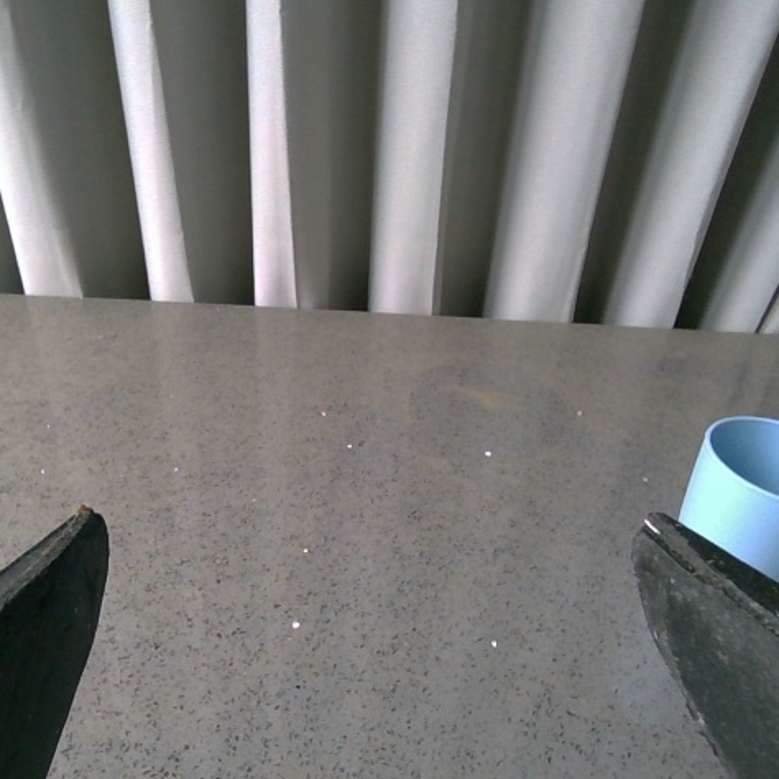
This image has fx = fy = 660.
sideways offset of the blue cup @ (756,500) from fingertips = right by 22.1 cm
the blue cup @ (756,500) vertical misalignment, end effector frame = down by 14.2 cm
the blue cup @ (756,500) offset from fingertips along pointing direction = 18.0 cm
